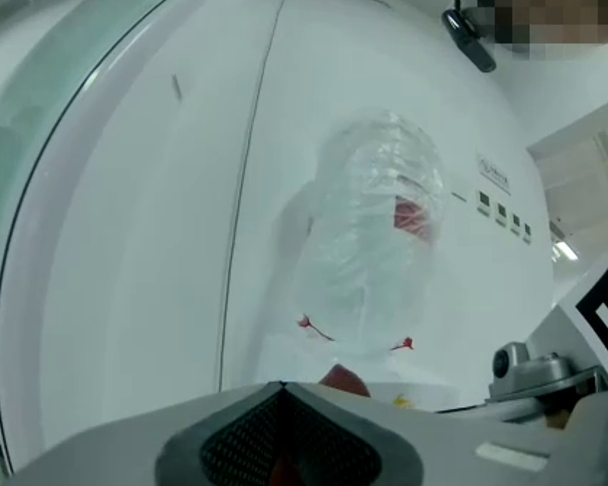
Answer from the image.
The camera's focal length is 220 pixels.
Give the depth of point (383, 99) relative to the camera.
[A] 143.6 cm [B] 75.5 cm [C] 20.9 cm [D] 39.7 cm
B
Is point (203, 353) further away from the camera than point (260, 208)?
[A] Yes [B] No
B
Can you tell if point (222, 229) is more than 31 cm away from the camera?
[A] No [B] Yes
B
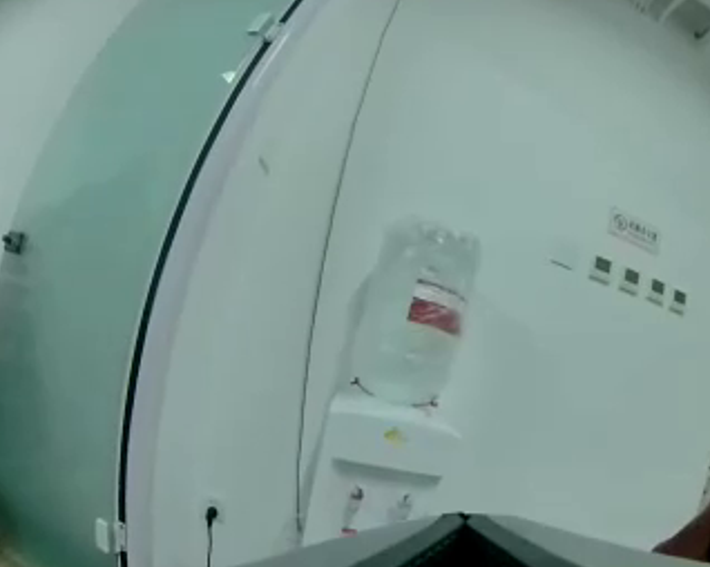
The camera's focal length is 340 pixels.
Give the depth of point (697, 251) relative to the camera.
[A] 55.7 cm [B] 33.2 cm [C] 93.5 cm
C
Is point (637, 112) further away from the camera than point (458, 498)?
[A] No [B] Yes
B
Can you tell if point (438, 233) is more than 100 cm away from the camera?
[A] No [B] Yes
A
